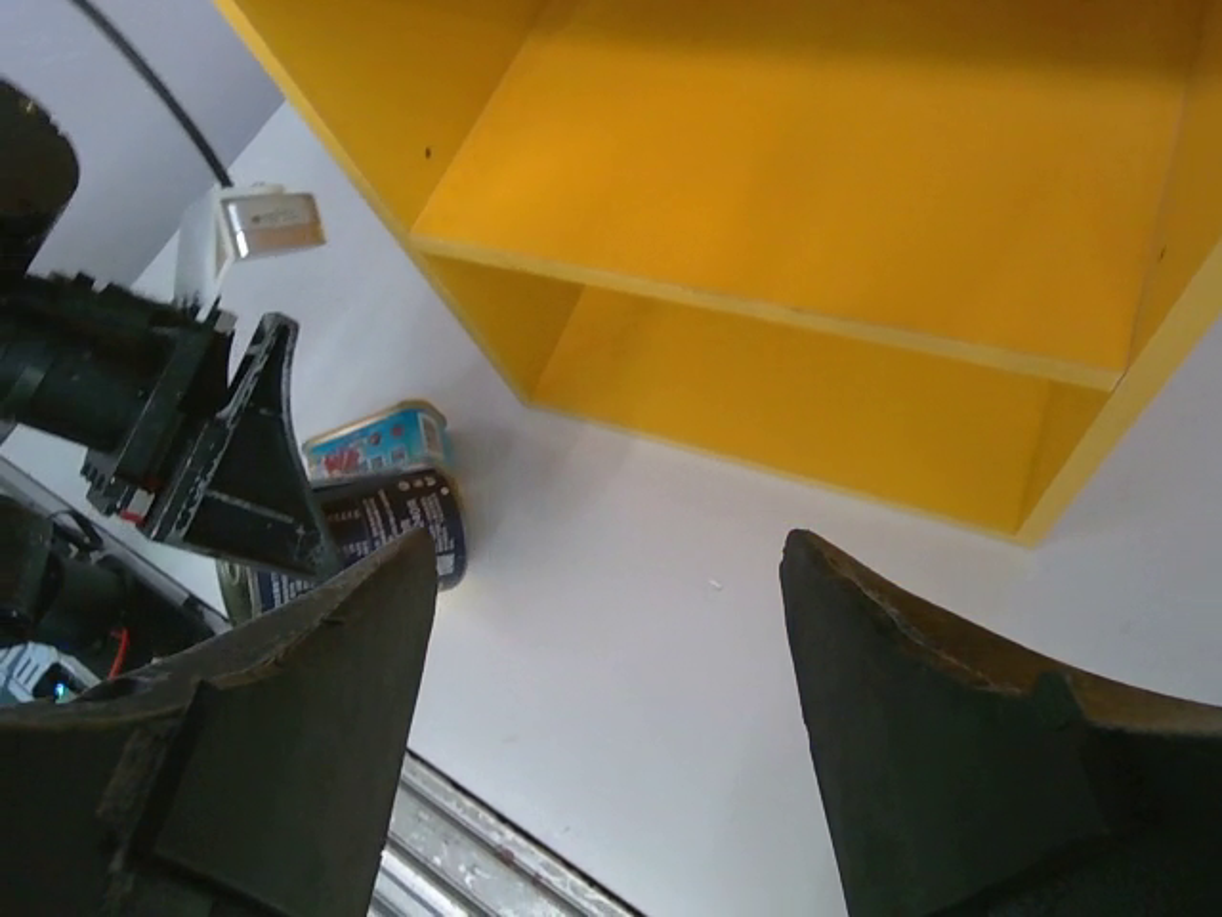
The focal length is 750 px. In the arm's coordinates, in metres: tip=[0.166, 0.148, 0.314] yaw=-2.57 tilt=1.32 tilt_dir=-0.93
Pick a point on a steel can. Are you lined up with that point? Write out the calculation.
Steel can: pixel (405, 434)
Where the gripper would land if lowered vertically: (748, 702)
Gap right in the picture ≈ -0.212 m
Gap up in the picture ≈ 0.173 m
Picture right, in the arm's axes = (cos(yaw), sin(yaw)) = (cos(-2.57), sin(-2.57)) = (-0.841, -0.541)
Picture up, in the arm's axes = (-sin(yaw), cos(yaw)) = (0.541, -0.841)
Move = gap right * picture right + gap up * picture up = -0.212 * (-0.841, -0.541) + 0.173 * (0.541, -0.841) = (0.272, -0.031) m
Target = tip + move = (0.166, 0.148) + (0.272, -0.031) = (0.438, 0.117) m
Length of the move = sqrt(0.272^2 + (-0.031)^2) = 0.274 m
Lined up (within 0.02 m)? 0.274 >= 0.02, so no
